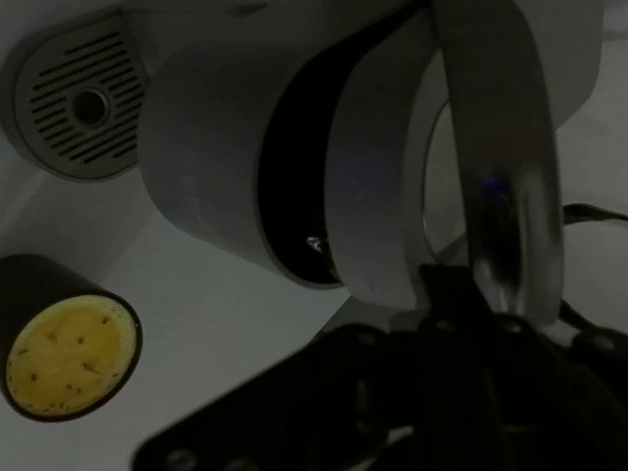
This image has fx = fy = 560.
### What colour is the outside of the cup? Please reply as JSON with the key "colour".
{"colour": "black"}

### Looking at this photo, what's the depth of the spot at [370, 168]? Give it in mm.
194 millimeters

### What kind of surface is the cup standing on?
A plain, pale, smooth surface

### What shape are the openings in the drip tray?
Long narrow slots, plus a round hole

